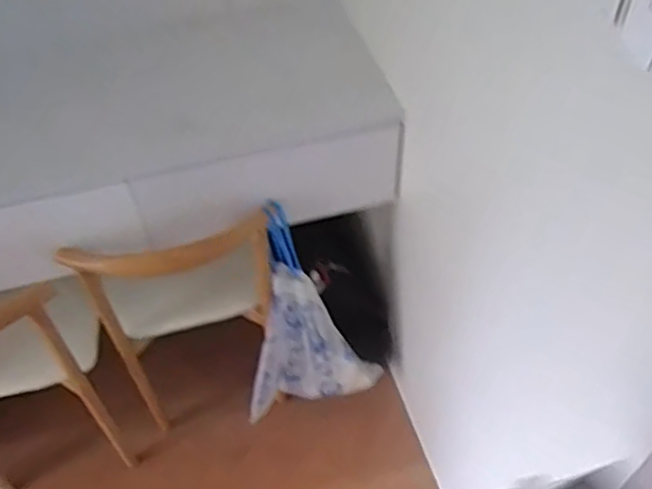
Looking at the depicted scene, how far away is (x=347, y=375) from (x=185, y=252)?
21.19 inches

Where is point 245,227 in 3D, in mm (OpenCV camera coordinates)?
(-145, -31, 1137)

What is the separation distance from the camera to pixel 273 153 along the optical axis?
47.01 inches

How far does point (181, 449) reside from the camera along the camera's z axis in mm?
1492

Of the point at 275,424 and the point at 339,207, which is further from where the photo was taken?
the point at 275,424

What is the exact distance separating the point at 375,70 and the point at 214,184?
37.0cm

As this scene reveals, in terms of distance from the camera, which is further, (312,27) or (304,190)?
(304,190)

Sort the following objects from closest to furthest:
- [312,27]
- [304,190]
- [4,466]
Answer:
[312,27], [304,190], [4,466]

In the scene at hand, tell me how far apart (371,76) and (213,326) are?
0.597 metres

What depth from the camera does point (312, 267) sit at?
4.848 feet

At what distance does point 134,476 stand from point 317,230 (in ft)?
2.339

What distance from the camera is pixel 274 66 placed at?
3.723 feet

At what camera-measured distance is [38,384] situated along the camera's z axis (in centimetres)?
117.4

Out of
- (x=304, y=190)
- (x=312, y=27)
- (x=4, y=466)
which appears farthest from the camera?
(x=4, y=466)

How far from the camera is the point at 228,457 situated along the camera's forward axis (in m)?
1.522

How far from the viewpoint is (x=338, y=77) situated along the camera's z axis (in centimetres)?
117.5

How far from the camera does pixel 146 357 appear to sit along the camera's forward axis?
51.30 inches

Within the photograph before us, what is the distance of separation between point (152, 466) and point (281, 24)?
1040mm

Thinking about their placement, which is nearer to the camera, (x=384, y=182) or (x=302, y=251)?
(x=384, y=182)

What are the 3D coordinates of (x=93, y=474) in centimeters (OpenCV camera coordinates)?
(-53.9, 53.3, 146.5)

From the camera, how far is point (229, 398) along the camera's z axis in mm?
1486

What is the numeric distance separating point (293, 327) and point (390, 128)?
1.474ft

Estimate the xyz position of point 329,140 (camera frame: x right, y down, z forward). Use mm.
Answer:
(6, -200, 1215)
